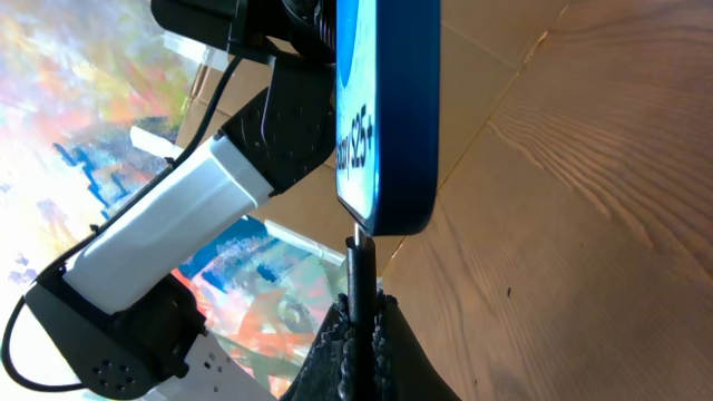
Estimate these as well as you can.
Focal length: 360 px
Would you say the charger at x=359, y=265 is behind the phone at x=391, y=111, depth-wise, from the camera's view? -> yes
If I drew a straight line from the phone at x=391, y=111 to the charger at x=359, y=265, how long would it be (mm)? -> 45mm
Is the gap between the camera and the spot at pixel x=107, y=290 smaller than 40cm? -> yes
